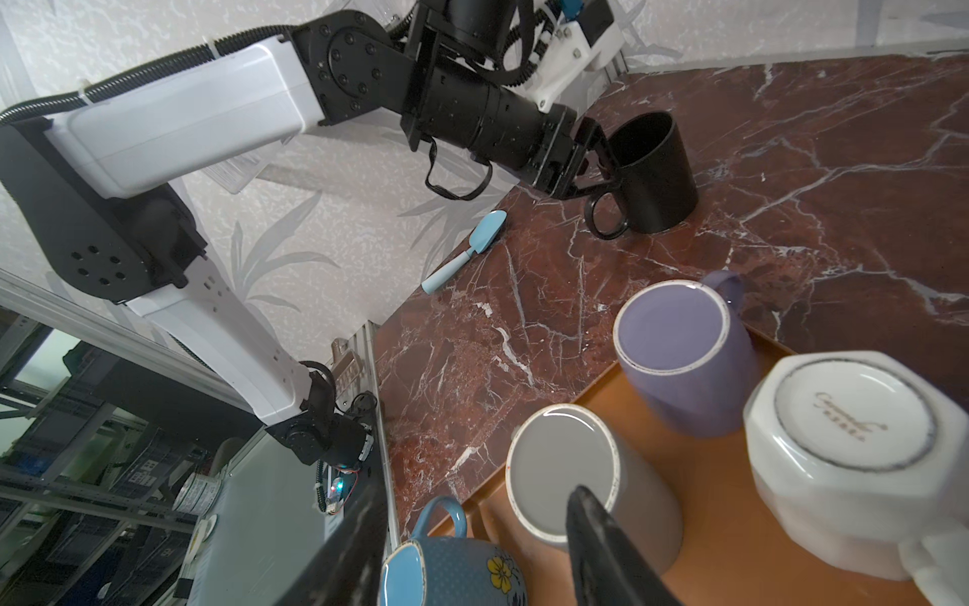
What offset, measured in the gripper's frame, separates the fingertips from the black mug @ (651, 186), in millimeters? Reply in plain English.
I'd say 194 mm to the right, 31 mm up and 311 mm forward.
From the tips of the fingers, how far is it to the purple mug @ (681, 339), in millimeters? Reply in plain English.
The gap is 198 mm.
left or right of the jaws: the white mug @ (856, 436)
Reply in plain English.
That's right.
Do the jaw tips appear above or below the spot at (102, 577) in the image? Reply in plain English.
The jaw tips appear above the spot at (102, 577) in the image.
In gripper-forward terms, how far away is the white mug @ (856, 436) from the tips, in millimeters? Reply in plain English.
It's 39 mm.
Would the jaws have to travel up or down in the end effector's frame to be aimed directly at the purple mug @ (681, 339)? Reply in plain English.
In the gripper frame, the vertical direction toward the purple mug @ (681, 339) is down.
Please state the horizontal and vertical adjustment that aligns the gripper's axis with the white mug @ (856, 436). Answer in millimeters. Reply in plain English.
The in-plane displacement from the gripper axis to the white mug @ (856, 436) amounts to 159 mm to the right and 20 mm down.
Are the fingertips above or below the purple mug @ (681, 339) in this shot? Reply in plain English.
In the shot, the fingertips are below the purple mug @ (681, 339).
